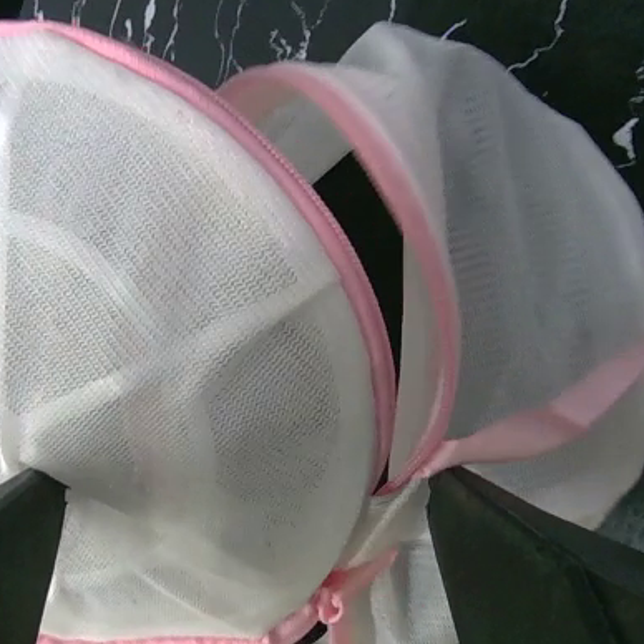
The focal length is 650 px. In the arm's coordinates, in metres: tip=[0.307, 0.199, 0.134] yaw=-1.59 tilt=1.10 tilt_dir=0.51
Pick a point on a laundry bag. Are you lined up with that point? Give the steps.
Laundry bag: pixel (160, 332)
Where the gripper would land if lowered straight down: (241, 473)
Gap right in the picture ≈ 0.009 m (measured parallel to the ground, though from here the point appears left of the landing spot)
Gap up in the picture ≈ 0.029 m
Picture right, in the arm's axes = (cos(yaw), sin(yaw)) = (cos(-1.59), sin(-1.59)) = (-0.019, -1.000)
Picture up, in the arm's axes = (-sin(yaw), cos(yaw)) = (1.000, -0.019)
Move = gap right · picture right + gap up · picture up = 0.009 · (-0.019, -1.000) + 0.029 · (1.000, -0.019) = (0.029, -0.010) m
Goal = tip + move = (0.307, 0.199) + (0.029, -0.010) = (0.336, 0.189) m
Distance to move = √(0.029² + (-0.010)²) = 0.031 m
Lined up (within 0.02 m)? 0.031 ≥ 0.02, so no
